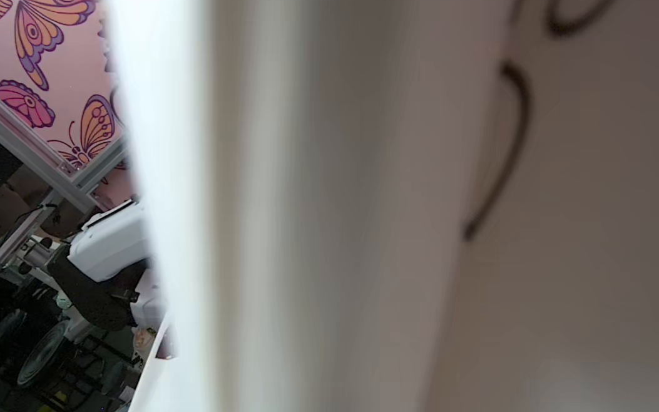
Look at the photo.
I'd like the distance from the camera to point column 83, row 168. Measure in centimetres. 69 cm from the camera.
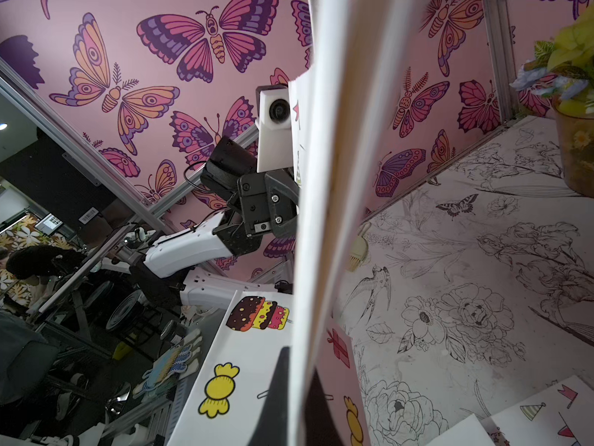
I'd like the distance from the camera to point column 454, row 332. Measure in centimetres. 45 cm from the camera.
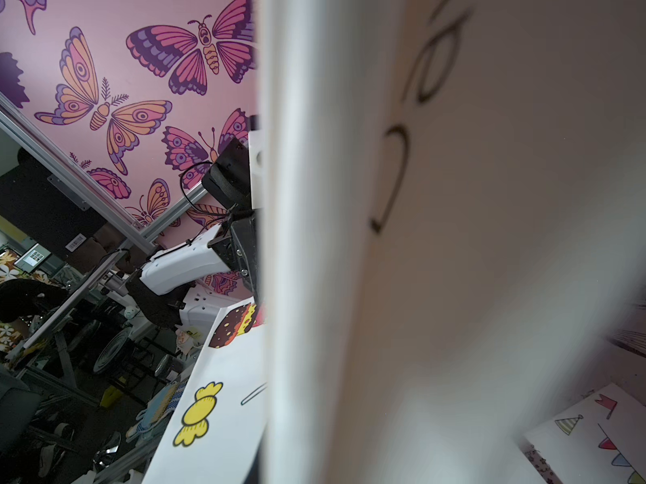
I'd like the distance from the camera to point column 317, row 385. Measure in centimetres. 11 cm from the camera.
